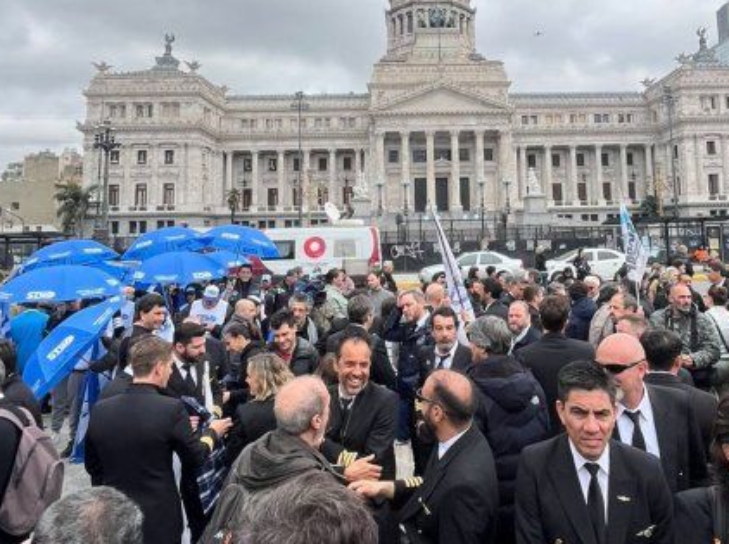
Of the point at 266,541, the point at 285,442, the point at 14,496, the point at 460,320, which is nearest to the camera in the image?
the point at 266,541

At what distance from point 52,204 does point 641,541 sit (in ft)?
272

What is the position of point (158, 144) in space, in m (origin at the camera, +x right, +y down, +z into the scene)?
(-22.37, -14.07, 67.47)

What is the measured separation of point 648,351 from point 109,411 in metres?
3.89

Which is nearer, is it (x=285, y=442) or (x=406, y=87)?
(x=285, y=442)

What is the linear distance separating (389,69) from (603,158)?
1131 inches

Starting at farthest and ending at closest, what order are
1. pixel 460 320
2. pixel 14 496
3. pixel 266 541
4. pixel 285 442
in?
pixel 460 320, pixel 14 496, pixel 285 442, pixel 266 541

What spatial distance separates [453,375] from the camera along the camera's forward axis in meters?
3.46

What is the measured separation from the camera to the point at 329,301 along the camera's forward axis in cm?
1118

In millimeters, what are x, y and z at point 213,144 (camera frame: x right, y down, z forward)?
(-17353, -14919, 70961)

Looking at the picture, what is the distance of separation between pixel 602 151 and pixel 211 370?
73265mm

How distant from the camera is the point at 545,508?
122 inches

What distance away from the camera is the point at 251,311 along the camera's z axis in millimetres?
8680

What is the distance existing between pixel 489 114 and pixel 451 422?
6541 cm

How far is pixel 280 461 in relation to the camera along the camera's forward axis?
2948 millimetres

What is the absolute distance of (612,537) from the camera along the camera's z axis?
2.97 m

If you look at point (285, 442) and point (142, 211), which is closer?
point (285, 442)

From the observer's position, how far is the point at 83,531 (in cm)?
223

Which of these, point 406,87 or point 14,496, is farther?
point 406,87

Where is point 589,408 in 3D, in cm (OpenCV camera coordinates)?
(117, 71, 303)

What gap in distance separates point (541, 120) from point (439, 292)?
2655 inches

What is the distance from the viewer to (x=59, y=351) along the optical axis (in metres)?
6.78

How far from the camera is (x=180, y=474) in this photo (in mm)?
4600
